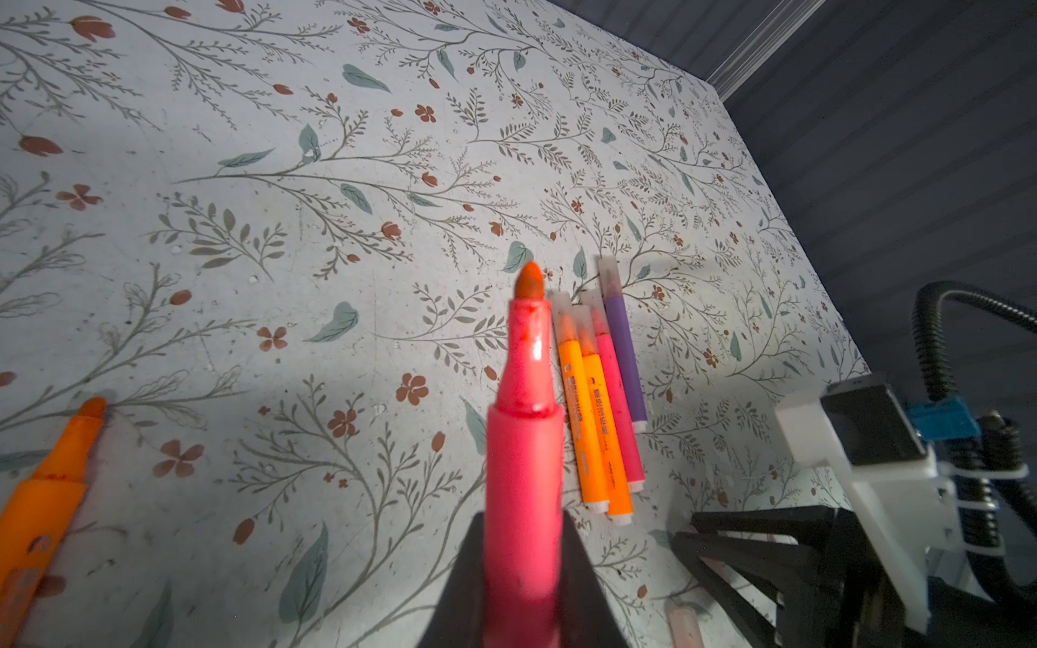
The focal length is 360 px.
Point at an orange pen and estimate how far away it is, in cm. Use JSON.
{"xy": [621, 507], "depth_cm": 21.5}
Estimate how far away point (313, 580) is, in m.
0.14
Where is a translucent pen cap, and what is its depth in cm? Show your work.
Position in the image: (606, 262)
Opposite edges: (607, 257), (612, 296)
Span in the image = √((612 - 607)² + (296 - 257)²) = 39 px
Actual span ≈ 3.3 cm
Depth = focal length · actual span / span in the image = 360 · 3.3 / 39 = 30.5 cm
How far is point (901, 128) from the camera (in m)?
0.52
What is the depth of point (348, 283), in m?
0.20
